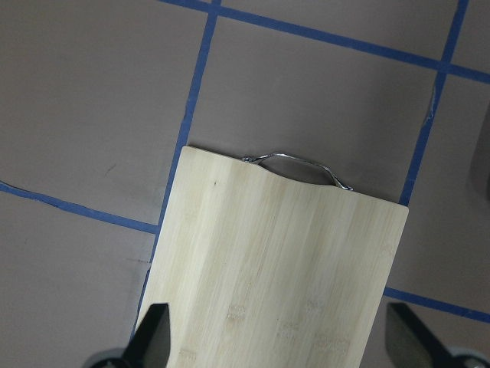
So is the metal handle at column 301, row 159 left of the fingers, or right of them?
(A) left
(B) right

(B) right

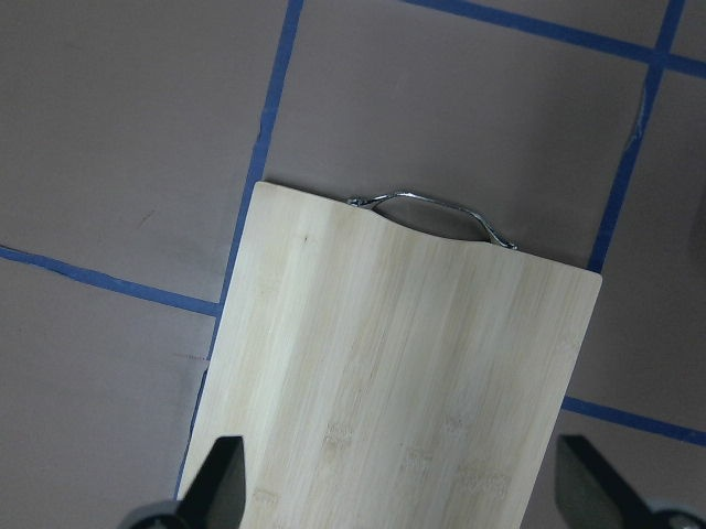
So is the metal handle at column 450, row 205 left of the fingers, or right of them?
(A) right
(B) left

(A) right

